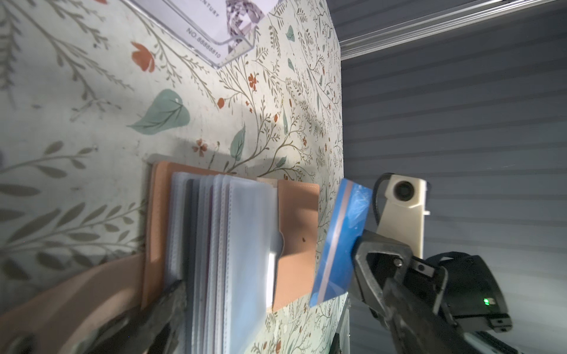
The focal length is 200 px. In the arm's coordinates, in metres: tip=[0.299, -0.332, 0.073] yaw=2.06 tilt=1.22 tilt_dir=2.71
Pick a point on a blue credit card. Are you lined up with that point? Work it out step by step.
Blue credit card: at (333, 277)
Where the gripper would land if lowered vertically: (234, 283)
Offset right in the image ≈ 0.075 m
Offset up in the image ≈ -0.014 m (as if seen from straight overhead; perspective puts the point's pixel above the landing spot)
Image right, in the arm's axes = (cos(yaw), sin(yaw)) = (cos(2.06), sin(2.06)) = (-0.470, 0.883)
Image up, in the arm's axes = (-sin(yaw), cos(yaw)) = (-0.883, -0.470)
Move = offset right × image right + offset up × image up = 0.075 × (-0.470, 0.883) + (-0.014) × (-0.883, -0.470) = (-0.023, 0.073) m
Goal = tip + move = (0.299, -0.332) + (-0.023, 0.073) = (0.276, -0.259) m
Distance to move = √((-0.023)² + 0.073²) = 0.077 m
Lined up (within 0.02 m)? 0.077 ≥ 0.02, so no
